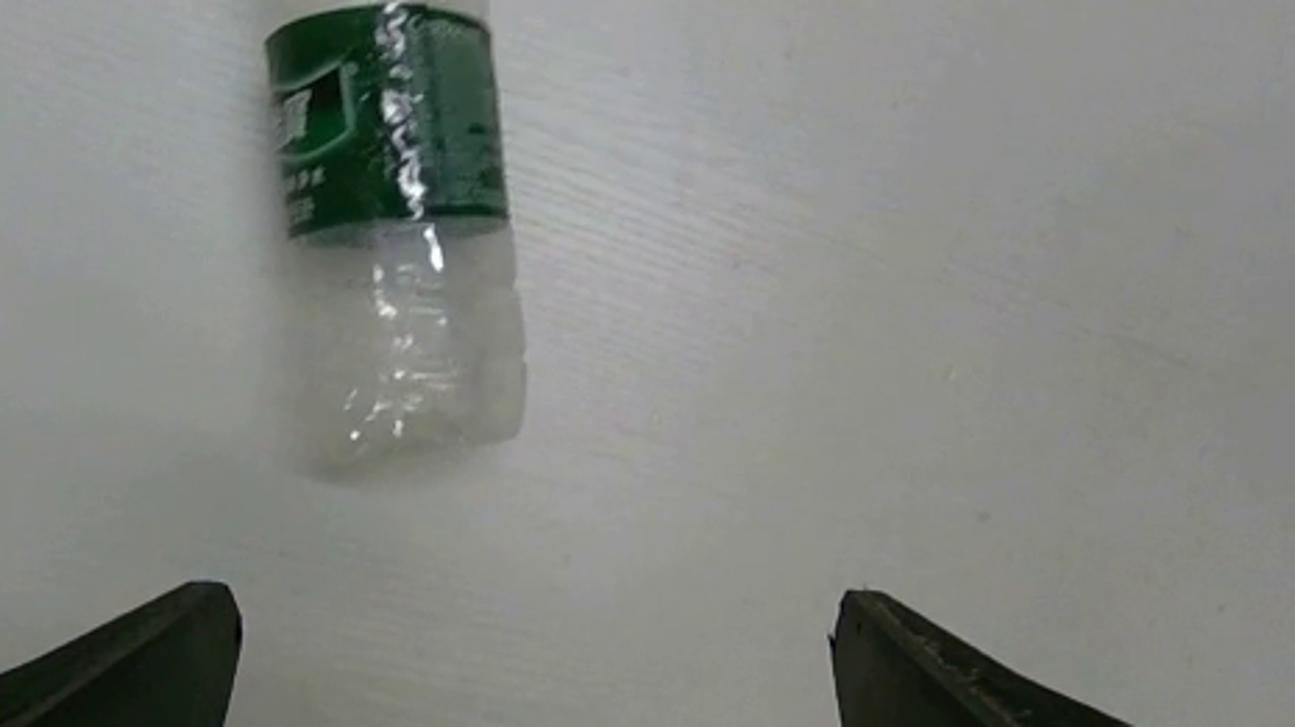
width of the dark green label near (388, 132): 6.0 cm.
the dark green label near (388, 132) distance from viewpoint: 28.4 cm.
